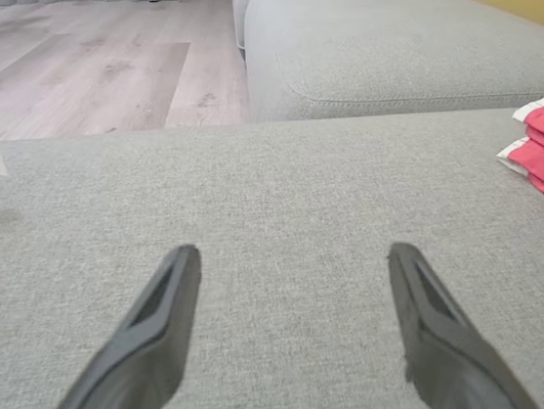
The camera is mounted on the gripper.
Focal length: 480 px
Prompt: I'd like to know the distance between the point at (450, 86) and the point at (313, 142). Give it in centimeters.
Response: Around 32.9 centimeters

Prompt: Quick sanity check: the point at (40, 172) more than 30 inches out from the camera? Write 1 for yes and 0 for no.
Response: 0

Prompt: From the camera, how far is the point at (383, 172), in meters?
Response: Around 0.310 meters

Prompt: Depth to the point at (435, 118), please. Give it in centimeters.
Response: Around 42.0 centimeters

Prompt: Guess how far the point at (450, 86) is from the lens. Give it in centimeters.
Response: Around 60.8 centimeters

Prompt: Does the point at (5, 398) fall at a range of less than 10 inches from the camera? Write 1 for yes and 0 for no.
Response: 1

